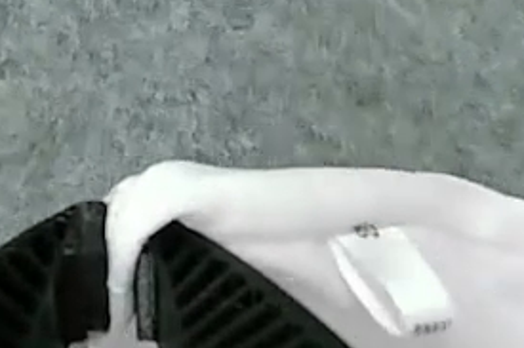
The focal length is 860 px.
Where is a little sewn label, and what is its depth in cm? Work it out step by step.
Position in the image: (391, 278)
Edges: (361, 303), (422, 258)
Size in the image = sqrt((422 - 361)**2 + (303 - 258)**2) = 76 px
True size ~ 1.3 cm
Depth = focal length * true size / size in the image = 860 * 1.3 / 76 = 14.7 cm
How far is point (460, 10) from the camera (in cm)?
20.9
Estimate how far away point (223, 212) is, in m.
0.139
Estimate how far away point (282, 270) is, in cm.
14.6
